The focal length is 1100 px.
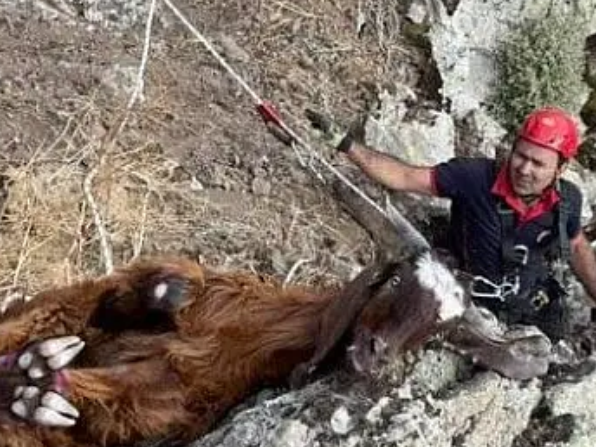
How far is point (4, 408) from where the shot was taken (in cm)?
320

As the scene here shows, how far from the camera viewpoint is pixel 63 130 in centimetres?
521

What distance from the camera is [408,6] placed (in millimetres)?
6889

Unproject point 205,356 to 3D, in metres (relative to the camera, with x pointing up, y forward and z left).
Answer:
(-0.40, 3.33, 0.28)

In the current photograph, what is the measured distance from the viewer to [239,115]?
599 centimetres

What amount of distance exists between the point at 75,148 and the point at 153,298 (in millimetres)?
1885

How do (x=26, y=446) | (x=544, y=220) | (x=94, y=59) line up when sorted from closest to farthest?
(x=26, y=446) → (x=544, y=220) → (x=94, y=59)

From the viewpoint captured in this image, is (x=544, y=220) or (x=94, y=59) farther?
(x=94, y=59)

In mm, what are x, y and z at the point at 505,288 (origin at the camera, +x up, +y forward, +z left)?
(-287, 4805, -913)

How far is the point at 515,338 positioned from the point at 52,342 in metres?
1.39

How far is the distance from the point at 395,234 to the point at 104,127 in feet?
5.08

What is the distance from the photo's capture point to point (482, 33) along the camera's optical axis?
7025 mm

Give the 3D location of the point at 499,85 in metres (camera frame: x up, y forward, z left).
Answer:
(0.88, 6.97, -1.29)

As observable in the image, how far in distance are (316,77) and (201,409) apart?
338cm

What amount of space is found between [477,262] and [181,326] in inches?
73.5

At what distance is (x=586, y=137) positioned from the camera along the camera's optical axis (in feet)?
23.7

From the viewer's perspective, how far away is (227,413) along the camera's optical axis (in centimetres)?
335

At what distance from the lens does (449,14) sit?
697 centimetres

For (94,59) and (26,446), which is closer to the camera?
(26,446)

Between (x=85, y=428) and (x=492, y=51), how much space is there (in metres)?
4.55

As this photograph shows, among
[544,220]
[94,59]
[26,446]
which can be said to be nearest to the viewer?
[26,446]

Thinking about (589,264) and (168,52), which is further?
(168,52)

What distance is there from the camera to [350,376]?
3.15 meters
